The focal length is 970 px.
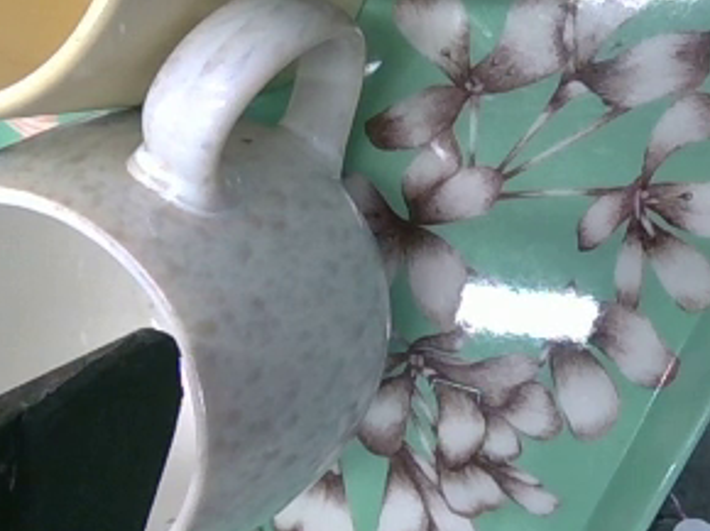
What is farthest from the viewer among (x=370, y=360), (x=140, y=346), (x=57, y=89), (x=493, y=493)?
(x=493, y=493)

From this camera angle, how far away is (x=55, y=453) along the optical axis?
0.371 ft

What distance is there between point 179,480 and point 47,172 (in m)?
0.061

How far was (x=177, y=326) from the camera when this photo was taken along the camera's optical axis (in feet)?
0.550

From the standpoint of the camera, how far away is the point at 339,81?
206 mm

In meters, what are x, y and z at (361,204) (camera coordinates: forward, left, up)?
(0.247, -0.002, 0.016)

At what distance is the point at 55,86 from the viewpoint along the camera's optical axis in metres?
0.161

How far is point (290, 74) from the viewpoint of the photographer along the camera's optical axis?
0.221m

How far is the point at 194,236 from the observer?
17.7cm

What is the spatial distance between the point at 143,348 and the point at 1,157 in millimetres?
69

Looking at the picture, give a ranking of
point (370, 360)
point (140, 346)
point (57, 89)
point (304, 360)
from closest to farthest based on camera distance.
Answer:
1. point (140, 346)
2. point (57, 89)
3. point (304, 360)
4. point (370, 360)

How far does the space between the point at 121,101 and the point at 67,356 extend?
0.266 ft

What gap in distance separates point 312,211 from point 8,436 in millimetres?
105

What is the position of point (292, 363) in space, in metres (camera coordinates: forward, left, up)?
(0.186, 0.011, -0.018)

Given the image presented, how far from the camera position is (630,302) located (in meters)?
0.226

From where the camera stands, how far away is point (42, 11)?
0.232 m

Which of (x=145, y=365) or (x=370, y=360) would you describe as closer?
(x=145, y=365)

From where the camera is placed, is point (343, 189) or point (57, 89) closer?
point (57, 89)

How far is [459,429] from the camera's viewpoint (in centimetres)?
25.1

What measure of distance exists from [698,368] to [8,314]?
0.510 ft

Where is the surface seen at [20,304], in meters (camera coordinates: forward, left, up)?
(0.223, 0.071, -0.008)

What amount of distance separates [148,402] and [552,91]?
125mm

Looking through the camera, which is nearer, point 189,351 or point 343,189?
point 189,351
